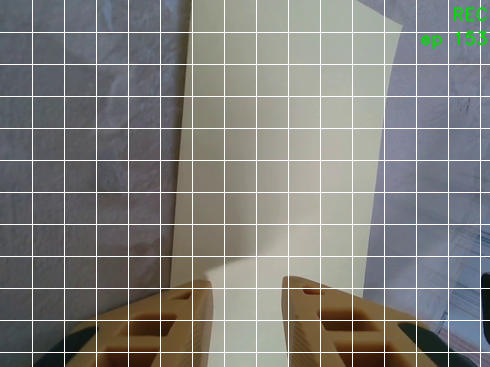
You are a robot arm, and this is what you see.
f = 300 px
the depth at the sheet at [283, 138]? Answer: 9.4 centimetres
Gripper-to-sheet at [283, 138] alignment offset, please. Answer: right: 1.2 centimetres, then up: 4.3 centimetres
